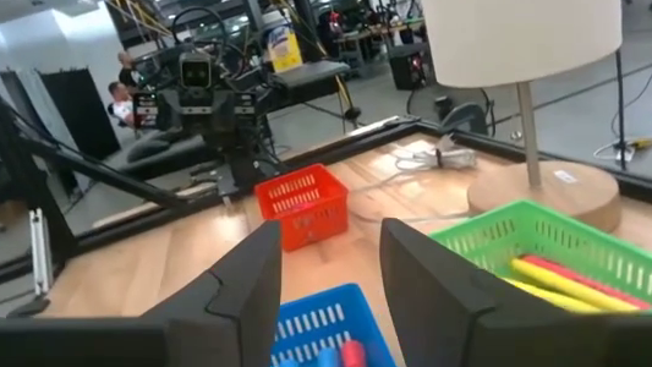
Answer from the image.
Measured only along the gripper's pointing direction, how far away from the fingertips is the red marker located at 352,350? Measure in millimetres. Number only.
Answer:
144
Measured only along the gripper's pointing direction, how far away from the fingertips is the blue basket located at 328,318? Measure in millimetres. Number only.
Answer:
163
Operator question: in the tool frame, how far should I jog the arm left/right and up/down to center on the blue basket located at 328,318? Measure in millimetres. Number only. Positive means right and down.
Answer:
(16, 172)
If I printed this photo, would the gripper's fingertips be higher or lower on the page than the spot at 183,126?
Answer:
lower
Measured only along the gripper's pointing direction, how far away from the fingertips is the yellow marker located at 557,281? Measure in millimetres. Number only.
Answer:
154
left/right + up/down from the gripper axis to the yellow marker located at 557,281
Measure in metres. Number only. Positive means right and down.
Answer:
(0.189, 0.131)
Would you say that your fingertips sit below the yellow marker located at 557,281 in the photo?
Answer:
no
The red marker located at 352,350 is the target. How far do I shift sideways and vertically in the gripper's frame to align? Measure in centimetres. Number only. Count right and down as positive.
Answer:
(3.4, 18.7)
